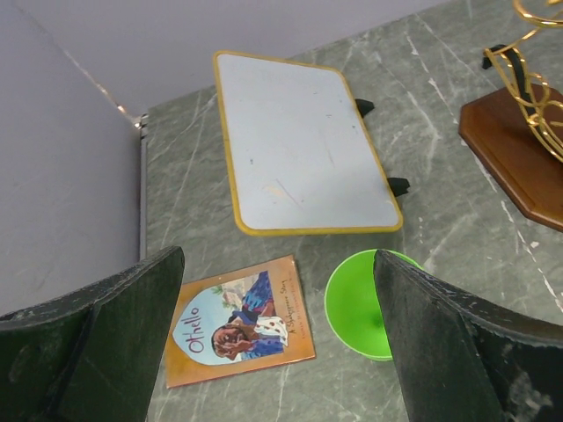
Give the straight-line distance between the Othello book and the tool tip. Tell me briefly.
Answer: Close to 32.6 centimeters.
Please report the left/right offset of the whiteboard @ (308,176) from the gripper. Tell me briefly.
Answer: Just about 2.9 centimeters to the right.
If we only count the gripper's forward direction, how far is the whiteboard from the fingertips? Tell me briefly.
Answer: Estimated 22.2 centimeters.
